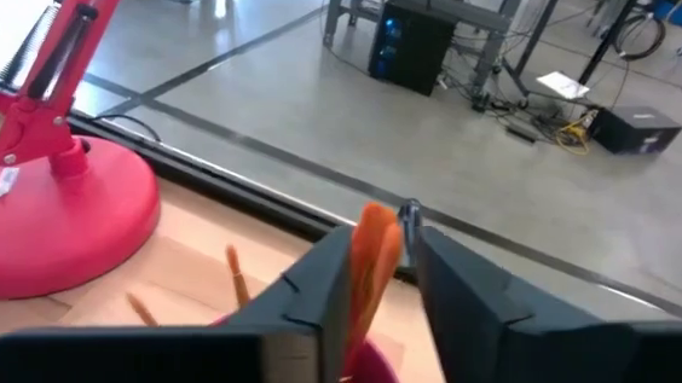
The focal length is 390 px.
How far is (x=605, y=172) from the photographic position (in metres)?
2.262

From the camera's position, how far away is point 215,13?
2.933 m

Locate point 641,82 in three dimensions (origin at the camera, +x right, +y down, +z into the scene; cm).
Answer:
(292.9, -105.8, 366.3)

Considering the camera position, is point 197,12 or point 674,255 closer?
point 674,255

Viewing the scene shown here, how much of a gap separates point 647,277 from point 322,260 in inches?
81.99

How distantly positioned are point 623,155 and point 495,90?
923mm

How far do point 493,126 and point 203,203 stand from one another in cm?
238.4

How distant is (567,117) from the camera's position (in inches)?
105.54

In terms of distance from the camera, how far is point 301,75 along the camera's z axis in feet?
8.005

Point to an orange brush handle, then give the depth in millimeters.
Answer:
(368, 263), 111 millimeters

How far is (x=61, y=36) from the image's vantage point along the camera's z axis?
0.250 meters

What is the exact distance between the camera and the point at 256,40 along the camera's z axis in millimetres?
2713

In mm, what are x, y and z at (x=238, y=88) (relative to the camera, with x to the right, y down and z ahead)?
(-562, -569, 2179)

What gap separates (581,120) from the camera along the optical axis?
262.3 centimetres

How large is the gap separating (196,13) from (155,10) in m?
0.272

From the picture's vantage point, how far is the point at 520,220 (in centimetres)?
178.1

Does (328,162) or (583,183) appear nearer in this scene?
(328,162)

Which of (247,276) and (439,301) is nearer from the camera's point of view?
(439,301)
